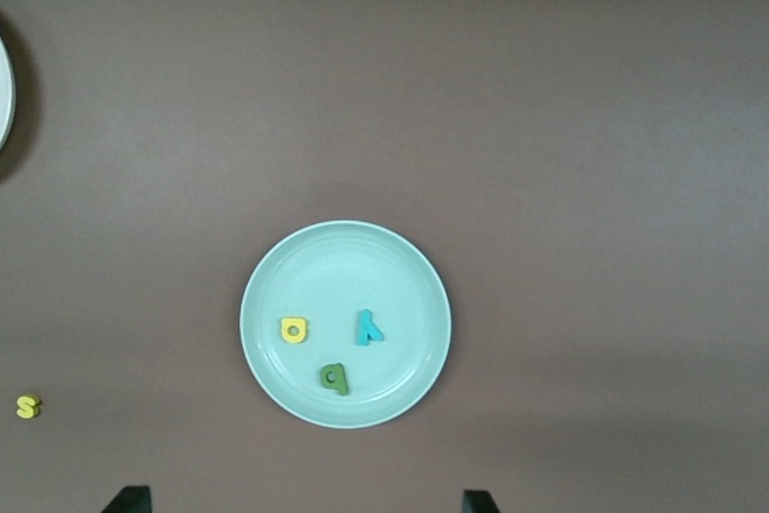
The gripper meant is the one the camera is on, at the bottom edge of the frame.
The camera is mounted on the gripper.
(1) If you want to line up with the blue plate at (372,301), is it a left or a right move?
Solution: right
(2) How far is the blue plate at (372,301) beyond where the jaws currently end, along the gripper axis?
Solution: 34.9 centimetres
